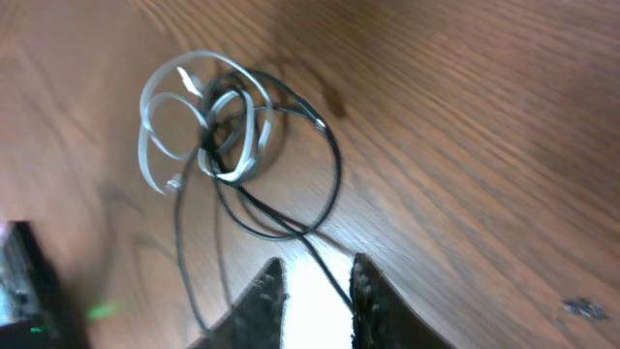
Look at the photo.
Input: Relative to the spot at (547, 17), how far back does the spot at (61, 124) sit?
Output: About 28.6cm.
Input: Give the 3D distance separating the spot at (546, 330) and the spot at (319, 205).
Output: Around 16.7cm.
Input: Could you work out the distance between the spot at (61, 124) and the spot at (547, 17)?
Output: Best guess: 61.0cm.
Input: Find the depth of the spot at (166, 228).
Output: I'd say 34.9cm.
Input: Identify whichever of the spot at (91, 175) and the spot at (586, 115) lies farther from the camera.
Output: The spot at (91, 175) is the farther one.
Input: I want to know how far the spot at (319, 205) is from the camera.
Output: I'd estimate 26.3cm.
